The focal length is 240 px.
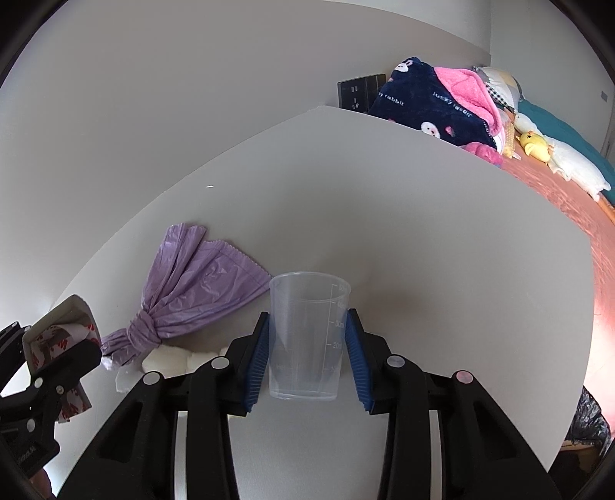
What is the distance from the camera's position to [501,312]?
0.12 m

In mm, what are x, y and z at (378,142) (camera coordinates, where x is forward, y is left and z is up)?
(263, -88, 149)

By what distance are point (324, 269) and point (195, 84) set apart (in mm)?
272

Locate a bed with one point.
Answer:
(557, 184)

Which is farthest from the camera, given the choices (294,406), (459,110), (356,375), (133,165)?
(459,110)

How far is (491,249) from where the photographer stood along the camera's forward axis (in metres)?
0.15

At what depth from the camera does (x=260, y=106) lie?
11.47 inches

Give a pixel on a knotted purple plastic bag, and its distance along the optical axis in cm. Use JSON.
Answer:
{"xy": [191, 292], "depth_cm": 15.7}

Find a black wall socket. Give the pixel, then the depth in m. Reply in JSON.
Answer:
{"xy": [359, 92], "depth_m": 0.395}

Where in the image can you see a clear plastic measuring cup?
(307, 334)

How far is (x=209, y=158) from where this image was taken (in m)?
0.29

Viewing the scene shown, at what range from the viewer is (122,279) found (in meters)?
0.19

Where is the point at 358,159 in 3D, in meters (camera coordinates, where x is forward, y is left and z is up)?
(0.243, -0.055, 0.112)

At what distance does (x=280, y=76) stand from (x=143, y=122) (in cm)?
21.0

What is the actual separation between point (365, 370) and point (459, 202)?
19.2 centimetres

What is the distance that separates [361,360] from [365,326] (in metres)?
0.06

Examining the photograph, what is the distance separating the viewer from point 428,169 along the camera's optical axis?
0.726 feet

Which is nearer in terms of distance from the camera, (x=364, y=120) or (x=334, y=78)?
(x=364, y=120)

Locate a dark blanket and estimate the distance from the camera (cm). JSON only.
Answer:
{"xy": [430, 103], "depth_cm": 33.1}

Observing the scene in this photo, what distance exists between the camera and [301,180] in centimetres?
22.9

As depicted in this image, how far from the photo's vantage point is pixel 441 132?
0.34m

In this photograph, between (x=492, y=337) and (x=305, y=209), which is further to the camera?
(x=305, y=209)
